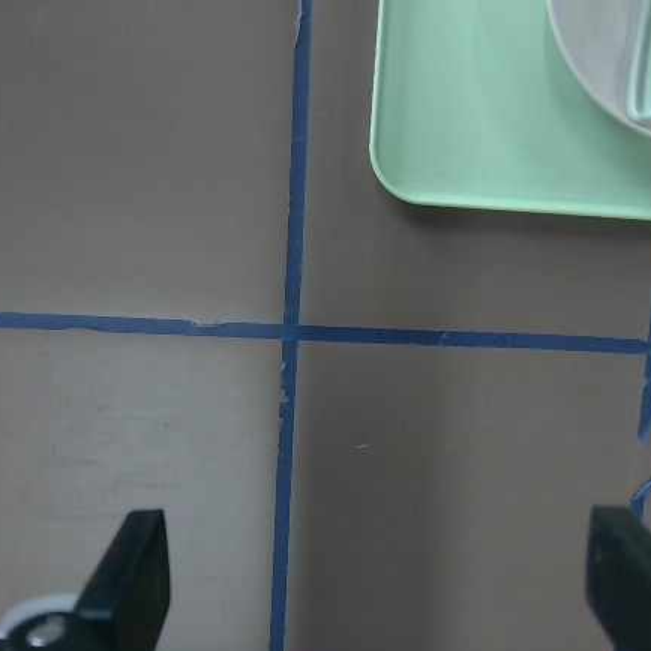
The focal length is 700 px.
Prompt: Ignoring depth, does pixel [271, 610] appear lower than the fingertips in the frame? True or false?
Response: True.

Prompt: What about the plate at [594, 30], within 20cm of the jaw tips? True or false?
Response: False.

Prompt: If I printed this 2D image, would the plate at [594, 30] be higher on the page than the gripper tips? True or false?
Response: True.

